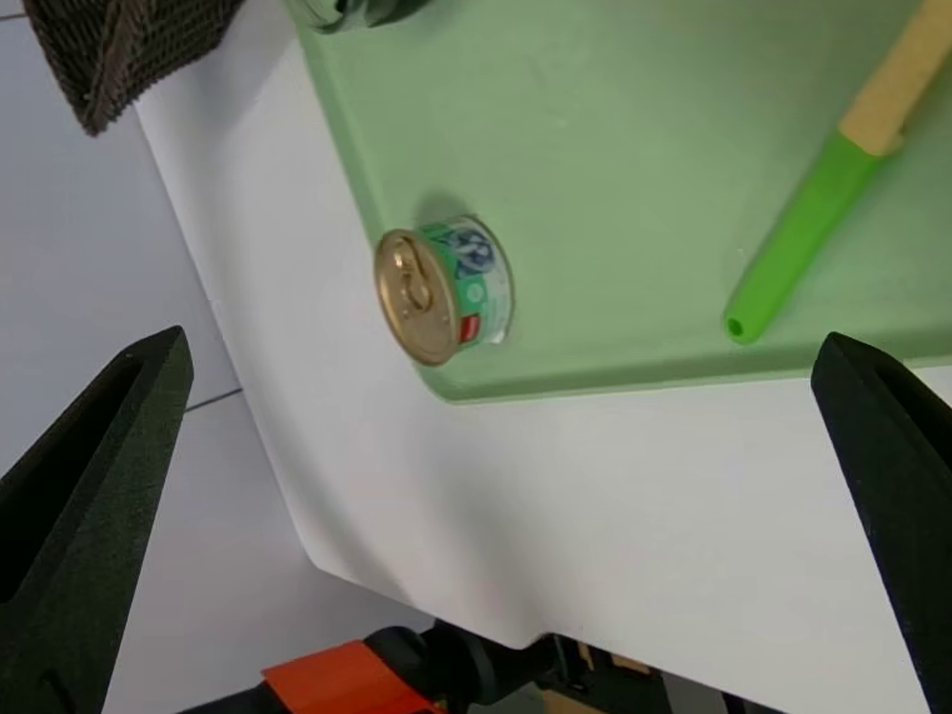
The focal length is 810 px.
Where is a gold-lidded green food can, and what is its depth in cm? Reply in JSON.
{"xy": [442, 275], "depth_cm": 34.9}
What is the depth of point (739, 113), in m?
0.24
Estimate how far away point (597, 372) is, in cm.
33.8
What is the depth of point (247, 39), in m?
0.52
